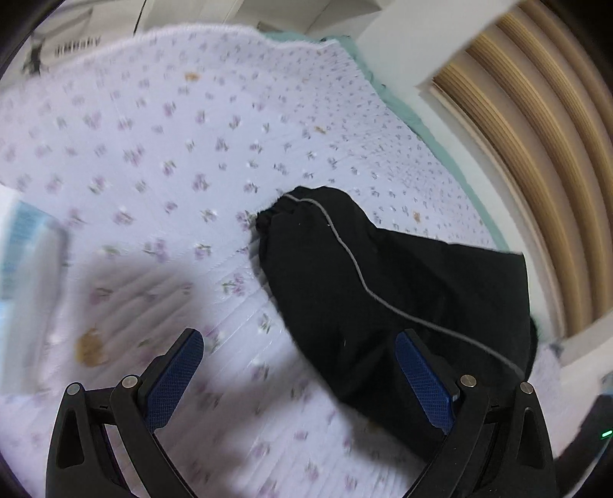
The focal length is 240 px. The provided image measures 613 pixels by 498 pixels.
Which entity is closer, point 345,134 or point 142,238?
point 142,238

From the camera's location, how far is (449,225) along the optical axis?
46.1 centimetres

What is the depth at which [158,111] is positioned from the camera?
0.171 meters

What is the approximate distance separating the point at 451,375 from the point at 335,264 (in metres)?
0.117

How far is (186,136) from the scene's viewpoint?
0.183m

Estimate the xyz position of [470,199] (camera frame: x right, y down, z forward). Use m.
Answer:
(0.560, -0.207, 0.627)

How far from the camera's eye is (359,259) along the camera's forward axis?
18.0 cm

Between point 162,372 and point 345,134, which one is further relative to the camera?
point 345,134

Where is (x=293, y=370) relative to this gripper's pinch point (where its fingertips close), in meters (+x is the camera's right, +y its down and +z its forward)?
(-0.006, 0.041, 0.023)

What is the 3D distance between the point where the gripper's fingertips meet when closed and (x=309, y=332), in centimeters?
3.3

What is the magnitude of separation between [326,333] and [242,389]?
0.223 ft

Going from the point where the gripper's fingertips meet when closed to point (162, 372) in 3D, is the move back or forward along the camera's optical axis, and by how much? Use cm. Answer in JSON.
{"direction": "back", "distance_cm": 6.0}

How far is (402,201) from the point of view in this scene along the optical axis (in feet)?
1.178

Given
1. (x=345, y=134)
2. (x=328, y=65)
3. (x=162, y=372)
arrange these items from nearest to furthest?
(x=162, y=372) → (x=345, y=134) → (x=328, y=65)

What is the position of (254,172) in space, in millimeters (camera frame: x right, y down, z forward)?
(-46, -85, 214)

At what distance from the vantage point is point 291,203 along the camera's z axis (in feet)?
0.658

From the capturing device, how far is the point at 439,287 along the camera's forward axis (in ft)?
0.531

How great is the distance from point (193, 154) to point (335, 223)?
14.1 centimetres

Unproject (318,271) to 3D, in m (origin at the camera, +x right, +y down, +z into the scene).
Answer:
(0.011, 0.007, 0.169)

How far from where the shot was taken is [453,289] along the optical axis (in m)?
0.157

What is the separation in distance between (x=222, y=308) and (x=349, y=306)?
0.284 ft

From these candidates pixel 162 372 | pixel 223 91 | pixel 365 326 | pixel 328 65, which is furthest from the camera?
pixel 328 65

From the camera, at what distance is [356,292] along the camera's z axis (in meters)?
0.168

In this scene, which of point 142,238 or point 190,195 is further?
point 190,195

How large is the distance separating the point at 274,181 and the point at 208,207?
0.253ft

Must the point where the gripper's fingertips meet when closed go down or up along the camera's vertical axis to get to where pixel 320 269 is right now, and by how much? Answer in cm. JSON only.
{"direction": "up", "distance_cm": 2.9}

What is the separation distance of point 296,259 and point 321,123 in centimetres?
29.9
